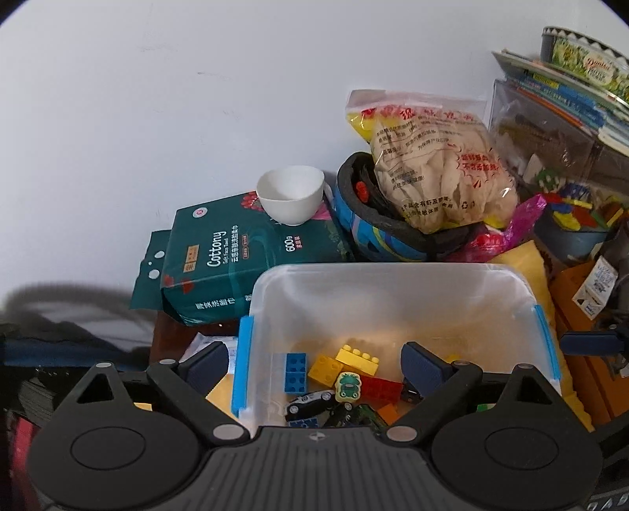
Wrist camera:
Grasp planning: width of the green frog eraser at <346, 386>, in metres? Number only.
0.029
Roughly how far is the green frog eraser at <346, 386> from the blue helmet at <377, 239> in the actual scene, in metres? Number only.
0.201
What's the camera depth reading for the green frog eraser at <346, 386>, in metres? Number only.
0.301
